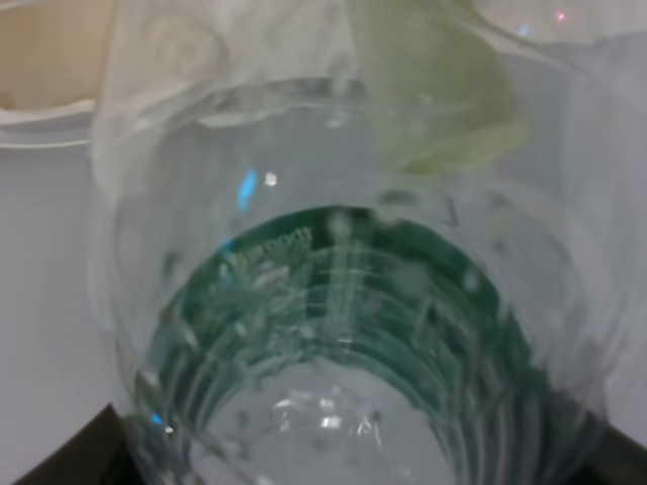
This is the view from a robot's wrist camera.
Taking depth into account, what's the distance between the point at (126, 423) and the point at (554, 451), in inches?

2.5

Compute the depth of the point at (110, 451) in camera coordinates. In inches, please.

3.3

In this picture, how far from the camera is the point at (601, 456), in inches?

3.2

Can you tell how far the point at (126, 423) is from the camera, in inches?

3.5

